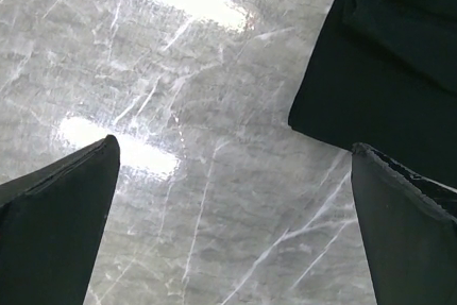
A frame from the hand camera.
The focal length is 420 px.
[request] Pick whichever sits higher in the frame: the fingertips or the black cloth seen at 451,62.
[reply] The black cloth seen at 451,62 is higher in the frame.
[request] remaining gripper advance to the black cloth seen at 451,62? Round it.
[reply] In the gripper's forward direction, the gap from the tips to the black cloth seen at 451,62 measures 0.11 meters.
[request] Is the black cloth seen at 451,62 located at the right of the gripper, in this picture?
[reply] yes
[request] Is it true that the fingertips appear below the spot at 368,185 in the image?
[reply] No.
